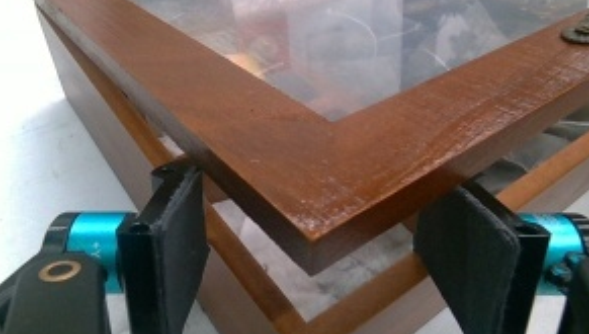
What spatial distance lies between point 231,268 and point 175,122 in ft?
0.113

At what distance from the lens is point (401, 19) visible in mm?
181

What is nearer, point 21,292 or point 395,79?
point 21,292

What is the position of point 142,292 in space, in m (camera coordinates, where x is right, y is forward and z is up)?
(-0.025, 0.071, -0.021)

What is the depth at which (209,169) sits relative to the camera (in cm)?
8.5

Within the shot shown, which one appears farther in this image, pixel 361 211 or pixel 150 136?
pixel 150 136

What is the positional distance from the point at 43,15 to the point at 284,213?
0.574ft

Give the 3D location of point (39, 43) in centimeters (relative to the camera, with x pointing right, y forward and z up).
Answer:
(-15.5, 26.2, 7.5)

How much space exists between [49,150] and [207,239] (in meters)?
0.141

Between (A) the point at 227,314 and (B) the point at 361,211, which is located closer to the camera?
(B) the point at 361,211

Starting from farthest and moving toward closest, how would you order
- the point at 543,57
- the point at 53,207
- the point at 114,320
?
the point at 53,207
the point at 114,320
the point at 543,57

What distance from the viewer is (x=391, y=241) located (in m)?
0.163

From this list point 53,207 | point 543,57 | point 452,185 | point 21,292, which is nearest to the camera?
point 21,292

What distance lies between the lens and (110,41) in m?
0.127

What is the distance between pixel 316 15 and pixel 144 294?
144 mm

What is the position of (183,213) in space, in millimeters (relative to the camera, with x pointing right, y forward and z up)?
(-20, 79, -9)

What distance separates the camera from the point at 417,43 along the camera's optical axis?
0.538ft

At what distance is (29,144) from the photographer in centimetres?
19.8

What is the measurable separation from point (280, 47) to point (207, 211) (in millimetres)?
86

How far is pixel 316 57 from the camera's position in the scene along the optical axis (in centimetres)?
15.3

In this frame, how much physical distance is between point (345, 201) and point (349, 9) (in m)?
0.138

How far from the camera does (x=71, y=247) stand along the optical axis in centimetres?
7.4

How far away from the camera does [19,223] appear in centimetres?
16.6
